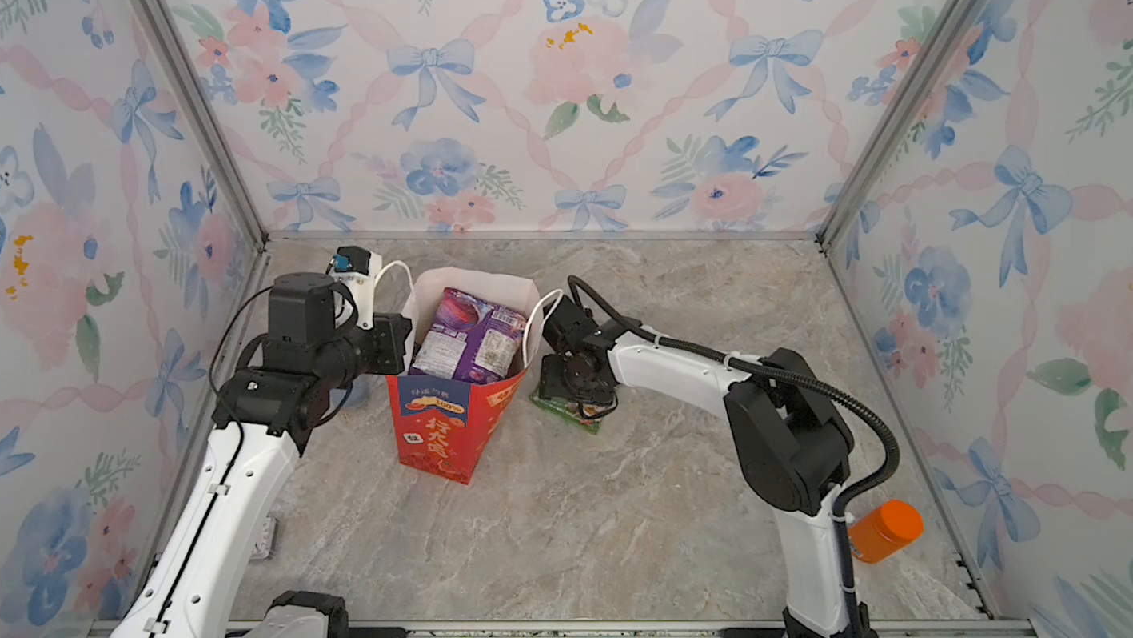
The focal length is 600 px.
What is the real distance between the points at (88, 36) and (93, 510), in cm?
61.6
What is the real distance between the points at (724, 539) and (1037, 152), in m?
0.67
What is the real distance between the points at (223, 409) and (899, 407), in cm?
107.0
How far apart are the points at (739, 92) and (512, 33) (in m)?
0.40
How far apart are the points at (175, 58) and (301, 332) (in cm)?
64.6
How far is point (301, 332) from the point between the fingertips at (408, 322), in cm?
22.5
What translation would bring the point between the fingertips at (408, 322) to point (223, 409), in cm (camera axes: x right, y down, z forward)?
-11.5, 6.4, -26.2
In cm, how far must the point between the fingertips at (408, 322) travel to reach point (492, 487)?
30.4
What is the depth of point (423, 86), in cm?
102.2
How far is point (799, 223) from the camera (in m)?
1.26
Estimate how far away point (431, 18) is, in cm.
93.1
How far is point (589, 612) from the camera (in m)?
0.80
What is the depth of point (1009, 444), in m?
0.82
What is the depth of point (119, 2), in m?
0.84
